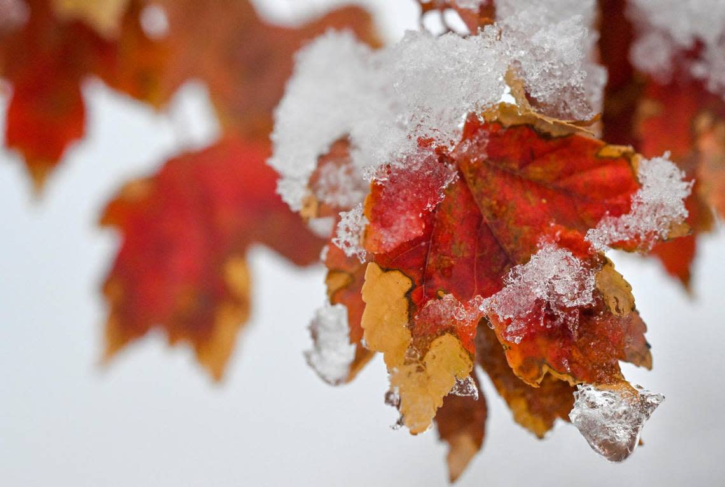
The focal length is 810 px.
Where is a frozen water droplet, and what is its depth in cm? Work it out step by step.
Location: (612, 418)
Edge pixels: (572, 423), (664, 399)
Span in the image = sqrt((664 - 572)^2 + (423 - 399)^2) = 95 px
True span ≈ 1.8 cm
Distance = focal length * true span / span in the image = 810 * 1.8 / 95 = 15.3 cm
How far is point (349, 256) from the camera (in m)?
0.17
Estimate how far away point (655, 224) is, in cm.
16.9
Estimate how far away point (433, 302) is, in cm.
15.9
